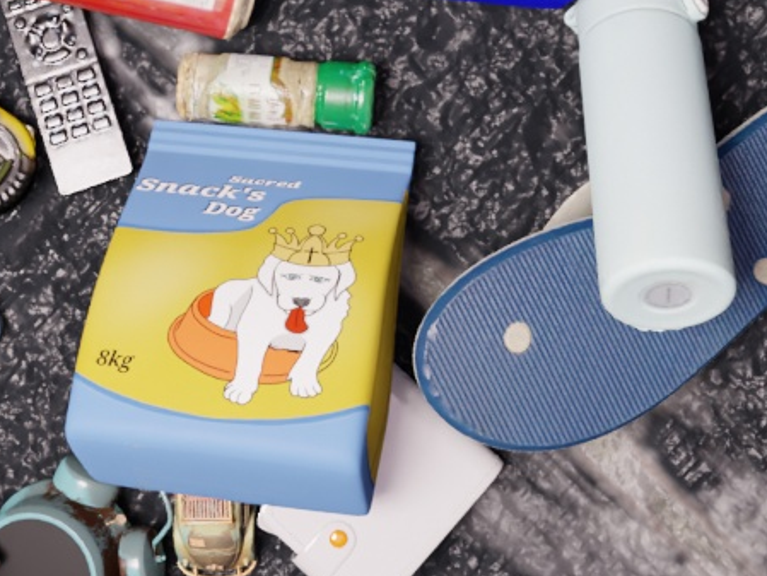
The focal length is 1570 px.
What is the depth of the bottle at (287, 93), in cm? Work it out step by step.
Edge pixels: (176, 84), (374, 98)
Actual span ≈ 11.2 cm
Span in the image = √((374 − 176)² + (98 − 84)²) = 198 px
Distance from the camera = focal length × actual span ÷ span in the image = 1570 × 11.2 ÷ 198 = 88.8 cm
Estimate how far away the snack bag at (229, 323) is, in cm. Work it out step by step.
Edge pixels: (261, 129), (216, 498)
Actual span ≈ 20.0 cm
Span in the image = √((261 − 216)² + (498 − 129)²) = 372 px
Distance from the camera = focal length × actual span ÷ span in the image = 1570 × 20.0 ÷ 372 = 84.4 cm
